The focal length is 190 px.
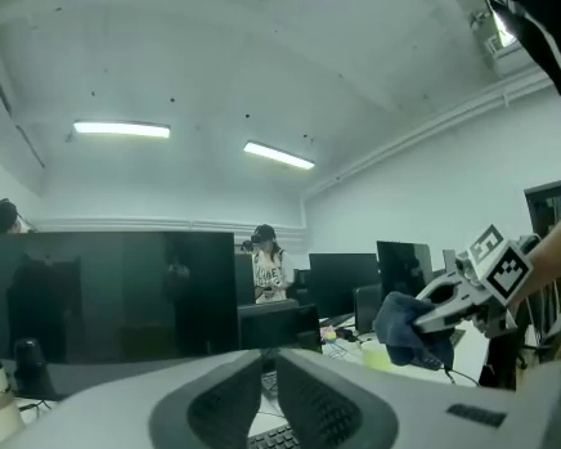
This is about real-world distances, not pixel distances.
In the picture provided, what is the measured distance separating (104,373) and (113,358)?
0.045 m

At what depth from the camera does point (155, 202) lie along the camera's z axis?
2.904 metres

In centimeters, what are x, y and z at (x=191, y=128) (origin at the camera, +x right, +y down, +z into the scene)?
(-135.2, -154.1, 276.1)

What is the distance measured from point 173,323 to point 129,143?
11.854ft

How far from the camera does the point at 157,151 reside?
2.974 meters

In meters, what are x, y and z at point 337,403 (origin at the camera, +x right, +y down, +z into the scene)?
(0.024, 0.069, 0.055)

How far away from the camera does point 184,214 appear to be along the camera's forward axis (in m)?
3.132

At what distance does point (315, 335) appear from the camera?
0.715 meters

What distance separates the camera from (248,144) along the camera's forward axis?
2.601 meters

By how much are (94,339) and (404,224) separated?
10.954 ft

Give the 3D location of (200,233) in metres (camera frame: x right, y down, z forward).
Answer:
(-0.182, 0.017, 0.418)

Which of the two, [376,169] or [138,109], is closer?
[138,109]

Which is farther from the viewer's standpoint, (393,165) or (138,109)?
(393,165)

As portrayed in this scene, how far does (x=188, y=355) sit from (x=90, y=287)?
25.6cm

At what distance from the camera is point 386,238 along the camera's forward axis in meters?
2.916

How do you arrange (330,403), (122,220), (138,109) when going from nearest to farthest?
(330,403) < (138,109) < (122,220)

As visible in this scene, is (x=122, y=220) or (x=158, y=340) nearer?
(x=158, y=340)

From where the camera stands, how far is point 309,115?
2.878 m

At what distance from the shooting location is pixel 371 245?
10.198ft

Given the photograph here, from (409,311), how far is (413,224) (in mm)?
2930

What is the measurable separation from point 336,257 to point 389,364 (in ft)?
2.243

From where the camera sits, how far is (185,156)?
323.8 cm

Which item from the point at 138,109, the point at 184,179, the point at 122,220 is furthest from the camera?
the point at 184,179
